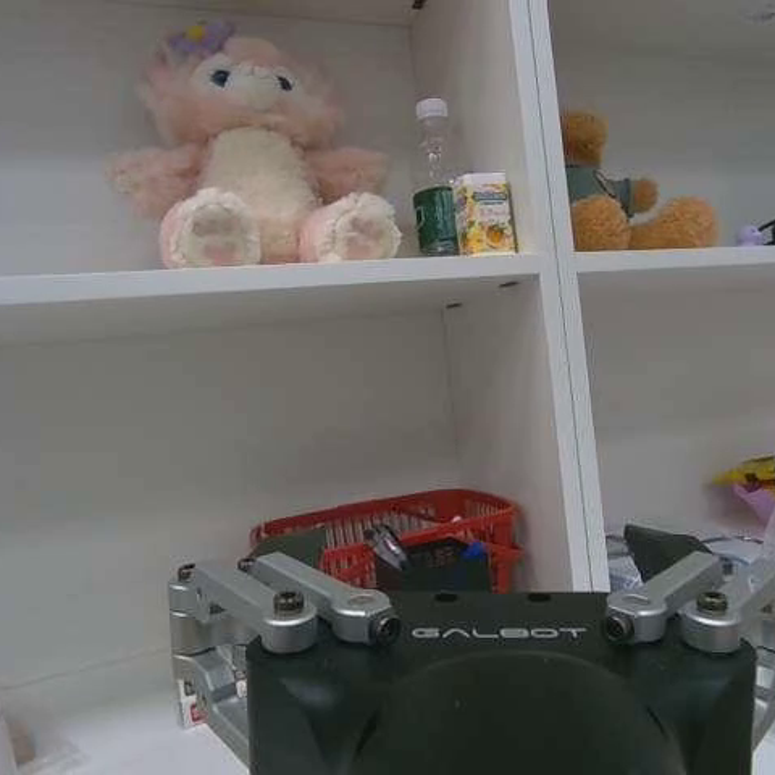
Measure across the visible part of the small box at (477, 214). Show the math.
True size ~ 5.0 cm
Opposite edges: (456, 217), (510, 210)
Apparent size = sqrt((510 - 456)**2 + (217 - 210)**2) = 54 px
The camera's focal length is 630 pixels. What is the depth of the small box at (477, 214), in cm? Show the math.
Depth = focal length * true size / apparent size = 630 * 5.0 / 54 = 58.3 cm
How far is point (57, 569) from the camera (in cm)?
61.9
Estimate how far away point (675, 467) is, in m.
0.896
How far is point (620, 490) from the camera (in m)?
0.863
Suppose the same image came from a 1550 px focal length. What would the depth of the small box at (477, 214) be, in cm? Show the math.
Depth = focal length * true size / apparent size = 1550 * 5.0 / 54 = 143.5 cm
